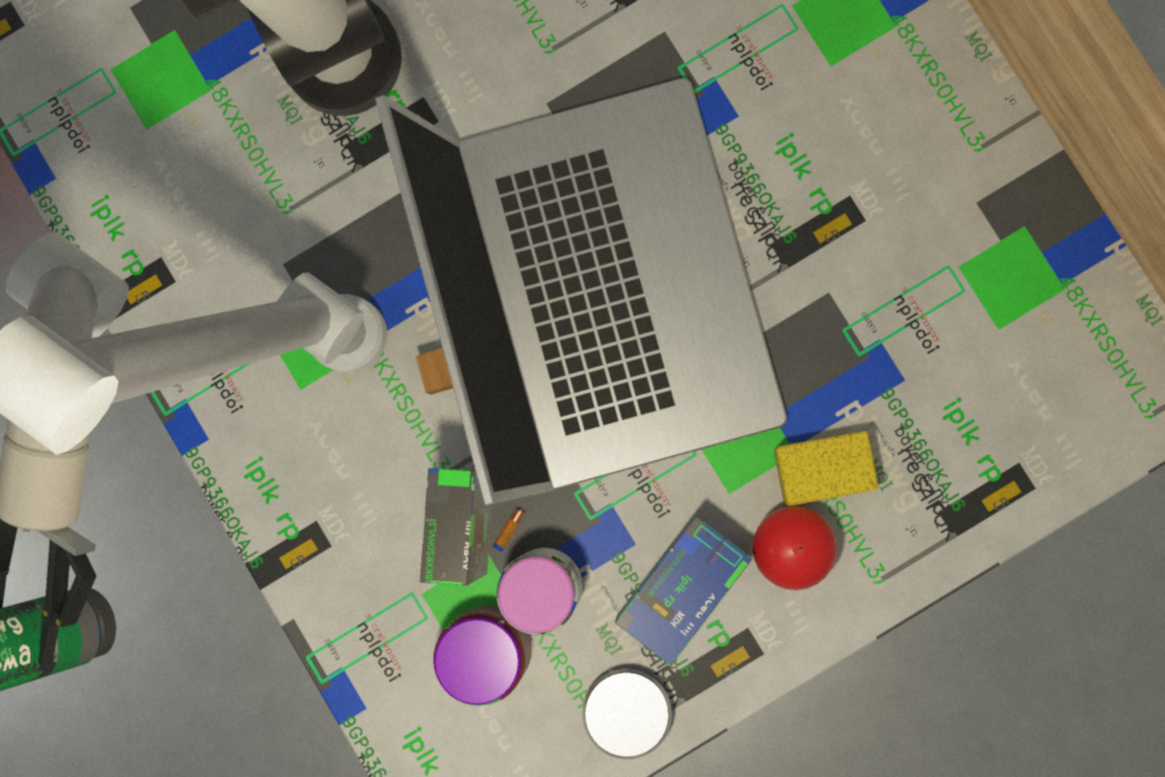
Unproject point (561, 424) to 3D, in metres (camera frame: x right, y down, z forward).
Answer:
(-0.021, 0.035, 1.461)

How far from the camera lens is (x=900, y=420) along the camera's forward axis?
1.460m

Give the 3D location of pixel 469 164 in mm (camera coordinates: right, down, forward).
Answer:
(-112, -222, 1482)

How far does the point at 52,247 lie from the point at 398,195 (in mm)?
485

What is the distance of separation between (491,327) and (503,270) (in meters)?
0.094

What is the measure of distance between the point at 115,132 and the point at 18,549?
1.048m

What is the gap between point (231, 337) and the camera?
3.614 ft

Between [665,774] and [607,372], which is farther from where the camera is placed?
[665,774]

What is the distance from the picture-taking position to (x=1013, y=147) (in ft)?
4.833

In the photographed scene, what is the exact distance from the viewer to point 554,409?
4.799 feet

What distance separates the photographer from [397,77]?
1497 mm

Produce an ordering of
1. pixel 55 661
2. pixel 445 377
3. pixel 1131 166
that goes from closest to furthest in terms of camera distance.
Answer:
pixel 55 661, pixel 1131 166, pixel 445 377

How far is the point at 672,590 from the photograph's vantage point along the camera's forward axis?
54.50 inches

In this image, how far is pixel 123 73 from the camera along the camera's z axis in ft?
4.969

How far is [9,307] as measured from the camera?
235.8 centimetres

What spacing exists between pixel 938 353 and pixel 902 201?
154mm

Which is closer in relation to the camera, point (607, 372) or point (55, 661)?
point (55, 661)
